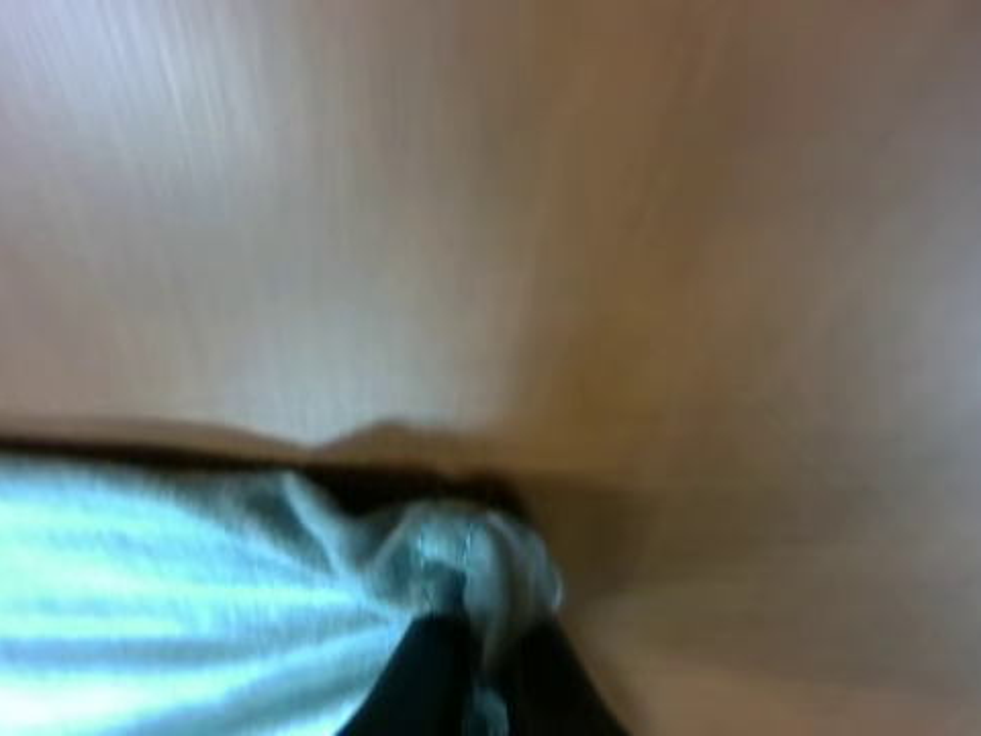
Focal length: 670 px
jaw tip to the cloth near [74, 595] distance (centimeters): 7
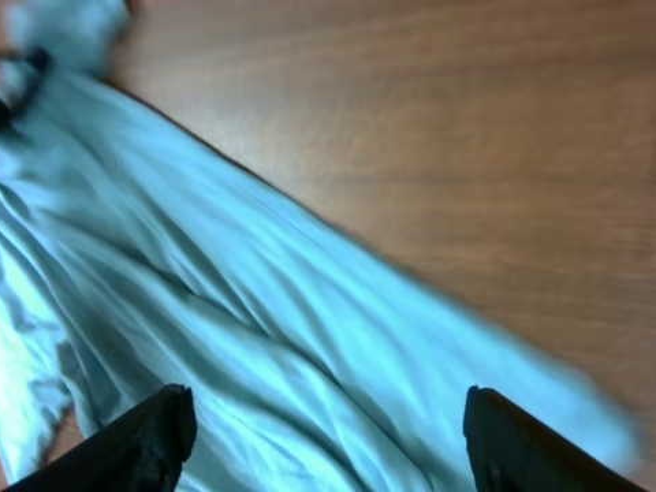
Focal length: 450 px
jaw tip to the cloth near [144, 274] distance (centimeters): 31
